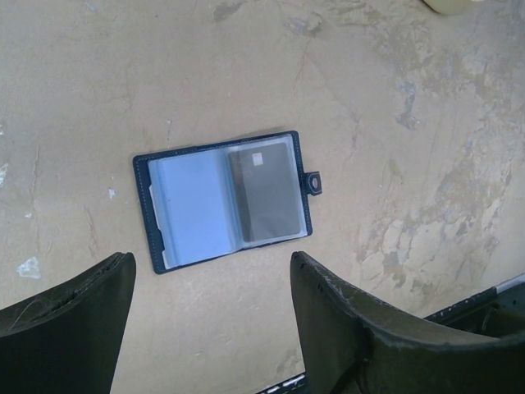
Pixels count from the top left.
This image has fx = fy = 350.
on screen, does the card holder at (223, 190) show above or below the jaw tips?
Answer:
Above.
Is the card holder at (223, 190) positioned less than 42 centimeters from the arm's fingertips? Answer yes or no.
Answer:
Yes.
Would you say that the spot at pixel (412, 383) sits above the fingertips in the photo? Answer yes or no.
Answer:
No.
